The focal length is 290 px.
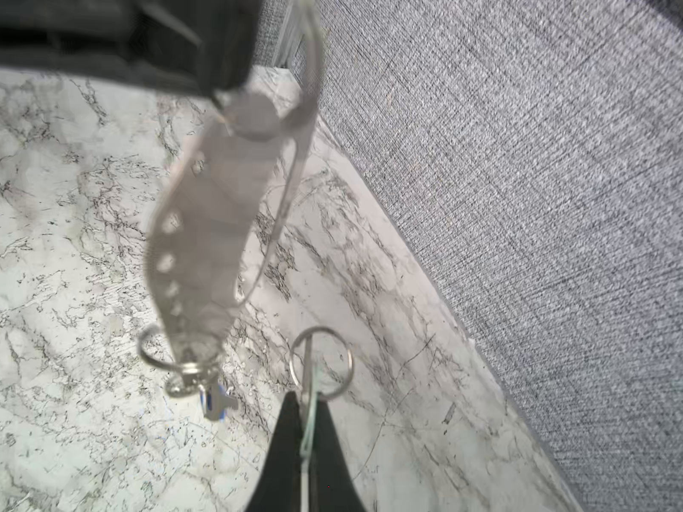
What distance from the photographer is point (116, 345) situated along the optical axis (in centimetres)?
29.8

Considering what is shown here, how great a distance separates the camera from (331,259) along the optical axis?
51.9cm

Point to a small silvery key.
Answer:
(216, 401)

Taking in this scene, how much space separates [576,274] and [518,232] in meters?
0.099

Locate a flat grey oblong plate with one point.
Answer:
(203,231)

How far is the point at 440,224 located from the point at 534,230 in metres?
0.159

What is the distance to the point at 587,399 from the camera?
54.1 cm

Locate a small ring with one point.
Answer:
(153, 355)

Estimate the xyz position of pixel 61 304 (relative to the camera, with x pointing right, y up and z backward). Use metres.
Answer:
(-0.313, -0.052, -0.286)

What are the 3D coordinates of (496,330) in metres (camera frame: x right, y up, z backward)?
(0.300, -0.135, -0.610)

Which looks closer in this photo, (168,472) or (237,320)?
(168,472)

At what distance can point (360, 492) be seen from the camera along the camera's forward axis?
14.55 inches

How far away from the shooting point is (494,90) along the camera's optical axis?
1.656 feet

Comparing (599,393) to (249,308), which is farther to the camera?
(599,393)

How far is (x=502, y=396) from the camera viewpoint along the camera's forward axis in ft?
1.896

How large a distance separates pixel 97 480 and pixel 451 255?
626mm

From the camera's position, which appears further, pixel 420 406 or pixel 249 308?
pixel 420 406

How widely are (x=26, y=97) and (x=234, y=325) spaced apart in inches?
17.49

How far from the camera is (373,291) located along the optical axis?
1.759 ft

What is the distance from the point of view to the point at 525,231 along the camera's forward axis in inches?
21.14
